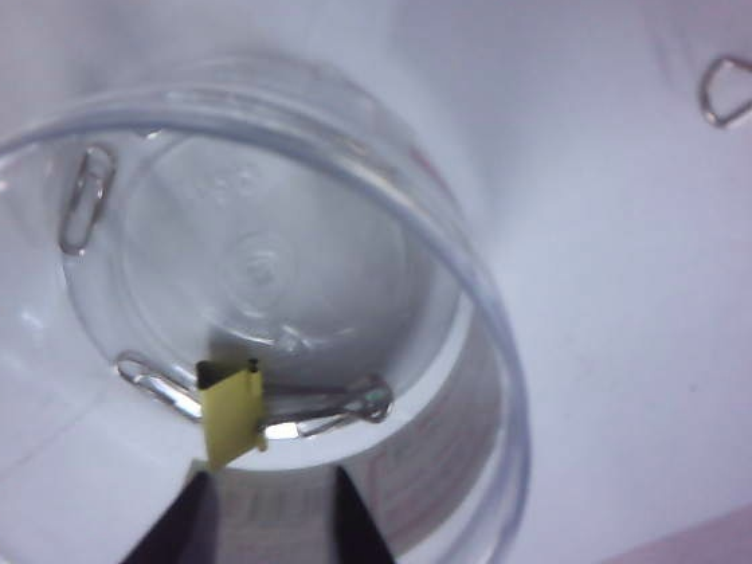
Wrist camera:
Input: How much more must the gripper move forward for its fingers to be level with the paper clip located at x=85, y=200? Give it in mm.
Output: 62 mm
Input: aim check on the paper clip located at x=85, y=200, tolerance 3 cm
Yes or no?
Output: No
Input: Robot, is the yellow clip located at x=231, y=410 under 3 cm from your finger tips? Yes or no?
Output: No
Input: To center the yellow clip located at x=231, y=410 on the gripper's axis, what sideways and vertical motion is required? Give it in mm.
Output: Left 15 mm, then down 23 mm
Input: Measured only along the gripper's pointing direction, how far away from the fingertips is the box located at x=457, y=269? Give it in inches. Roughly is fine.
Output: 2 in
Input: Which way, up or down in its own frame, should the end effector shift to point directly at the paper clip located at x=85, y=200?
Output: Up
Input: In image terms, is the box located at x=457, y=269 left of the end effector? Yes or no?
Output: No
